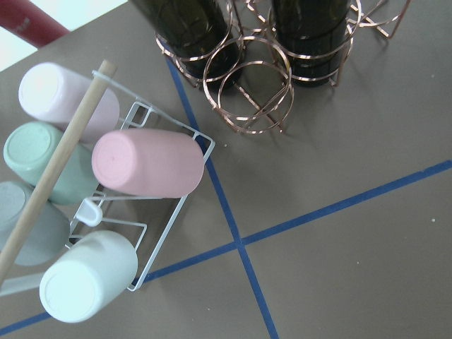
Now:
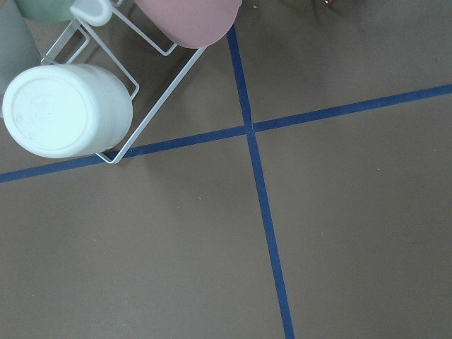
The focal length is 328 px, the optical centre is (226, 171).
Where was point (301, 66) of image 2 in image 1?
[272, 185]
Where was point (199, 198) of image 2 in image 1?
[208, 309]
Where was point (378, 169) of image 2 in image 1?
[358, 263]
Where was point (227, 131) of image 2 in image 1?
[221, 249]
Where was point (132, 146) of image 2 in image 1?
[149, 272]
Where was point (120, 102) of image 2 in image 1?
[123, 259]
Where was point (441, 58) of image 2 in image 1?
[390, 156]
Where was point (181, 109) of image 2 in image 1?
[182, 235]
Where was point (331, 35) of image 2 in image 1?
[291, 155]
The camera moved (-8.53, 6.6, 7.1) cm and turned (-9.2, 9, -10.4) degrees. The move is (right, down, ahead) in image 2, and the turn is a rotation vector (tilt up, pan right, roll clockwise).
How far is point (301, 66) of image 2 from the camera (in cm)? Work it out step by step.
In image 1: (272, 185)
Lens distortion: small
With the camera's turn undone = (272, 185) rotated by (9.2, -9, 10.4) degrees = (222, 136)
Parallax in x = 222 − 301 = -79 px
Pixels from centre = 222 − 226 = -4 px
Depth = (focal length × move right − pixels from centre × move ahead) / parallax = (328 × (-8.53) − (-4) × 7.1) / (-79) = (-2797.84 − (-28.4)) / (-79) = -2769.44 / (-79) = 35.1 cm
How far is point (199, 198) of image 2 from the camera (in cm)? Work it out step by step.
In image 1: (208, 309)
Lens distortion: small
With the camera's turn undone = (208, 309) rotated by (9.2, -9, 10.4) degrees = (138, 243)
Parallax in x = 138 − 199 = -61 px
Pixels from centre = 138 − 226 = -88 px
Depth = (focal length × move right − pixels from centre × move ahead) / parallax = (328 × (-8.53) − (-88) × 7.1) / (-61) = (-2797.84 − (-624.8)) / (-61) = -2173.04 / (-61) = 35.6 cm
